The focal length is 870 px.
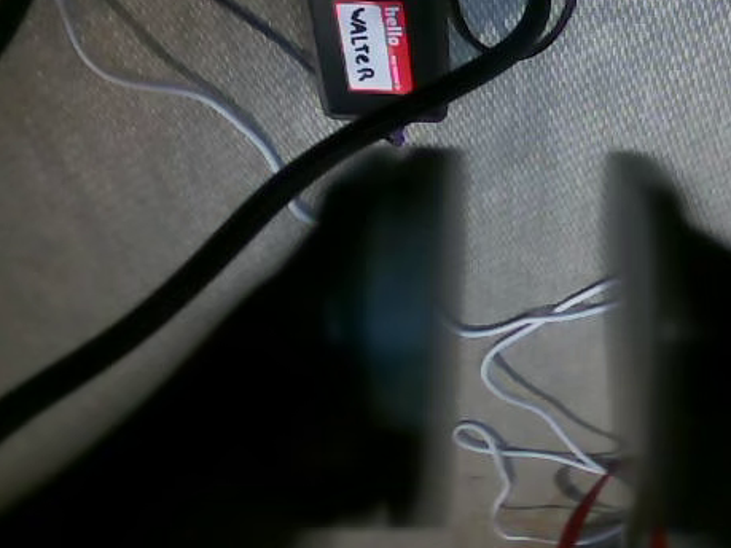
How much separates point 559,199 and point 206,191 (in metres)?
0.301

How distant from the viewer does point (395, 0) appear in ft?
1.870

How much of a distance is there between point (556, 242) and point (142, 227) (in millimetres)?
368

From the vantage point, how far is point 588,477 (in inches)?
41.75

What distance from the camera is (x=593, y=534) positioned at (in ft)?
3.668

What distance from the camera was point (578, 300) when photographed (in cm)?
84.2

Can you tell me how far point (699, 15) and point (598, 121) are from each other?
0.115 m

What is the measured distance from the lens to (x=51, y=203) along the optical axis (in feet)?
2.662

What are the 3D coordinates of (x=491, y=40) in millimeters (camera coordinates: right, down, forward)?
(95, -172, 641)

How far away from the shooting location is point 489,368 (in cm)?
93.8

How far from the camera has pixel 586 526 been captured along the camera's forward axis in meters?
1.109

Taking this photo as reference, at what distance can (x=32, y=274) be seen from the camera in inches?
34.58

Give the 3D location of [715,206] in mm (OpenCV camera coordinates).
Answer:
(303, -59, 717)

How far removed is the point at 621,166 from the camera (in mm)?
704

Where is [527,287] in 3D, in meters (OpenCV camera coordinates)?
(0.158, 0.013, 0.823)

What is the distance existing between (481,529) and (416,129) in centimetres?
66.5

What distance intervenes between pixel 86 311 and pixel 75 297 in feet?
0.067
